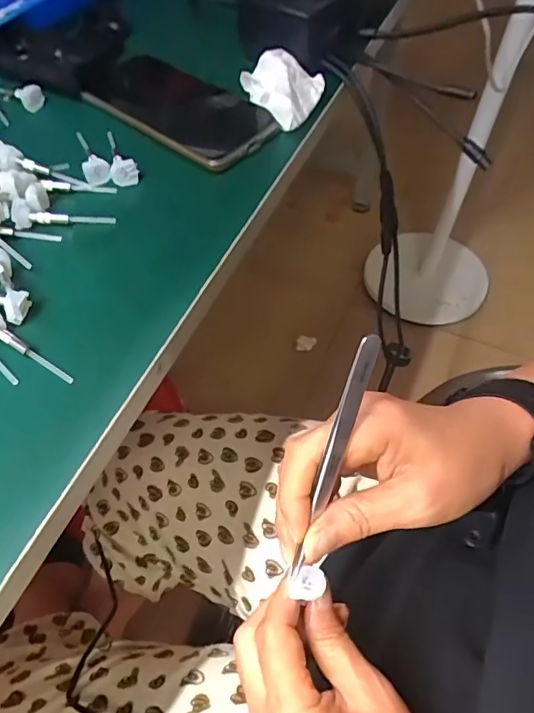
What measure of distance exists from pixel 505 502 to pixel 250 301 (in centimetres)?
93.5

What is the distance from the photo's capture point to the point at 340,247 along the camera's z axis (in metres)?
1.393

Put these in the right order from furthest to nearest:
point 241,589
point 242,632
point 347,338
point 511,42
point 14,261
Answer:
point 347,338 > point 511,42 > point 241,589 > point 14,261 > point 242,632

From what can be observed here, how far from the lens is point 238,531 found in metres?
0.466

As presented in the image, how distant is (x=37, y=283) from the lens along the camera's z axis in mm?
325

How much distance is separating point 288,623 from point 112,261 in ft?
0.798

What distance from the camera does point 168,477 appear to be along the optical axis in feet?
1.687

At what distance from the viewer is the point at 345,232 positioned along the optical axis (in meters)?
1.353

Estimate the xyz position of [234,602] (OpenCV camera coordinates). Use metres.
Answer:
(-0.031, 0.231, 0.469)

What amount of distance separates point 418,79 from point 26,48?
2.095 feet

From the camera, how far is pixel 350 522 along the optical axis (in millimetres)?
238

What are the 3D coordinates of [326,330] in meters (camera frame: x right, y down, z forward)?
(0.145, -0.062, 1.270)

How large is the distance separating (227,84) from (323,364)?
0.903m

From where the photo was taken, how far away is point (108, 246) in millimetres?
350

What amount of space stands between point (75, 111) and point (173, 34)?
0.412 ft

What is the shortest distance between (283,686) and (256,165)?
33.8cm

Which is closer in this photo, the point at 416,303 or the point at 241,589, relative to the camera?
the point at 241,589

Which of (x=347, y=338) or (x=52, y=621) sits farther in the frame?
(x=347, y=338)

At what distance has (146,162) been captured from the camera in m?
0.389

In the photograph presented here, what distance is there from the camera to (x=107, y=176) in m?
0.377

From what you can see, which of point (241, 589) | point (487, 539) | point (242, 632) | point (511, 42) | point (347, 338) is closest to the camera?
point (242, 632)

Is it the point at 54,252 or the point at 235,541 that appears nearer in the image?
the point at 54,252

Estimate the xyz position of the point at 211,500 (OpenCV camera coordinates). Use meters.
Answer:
(-0.054, 0.139, 0.486)
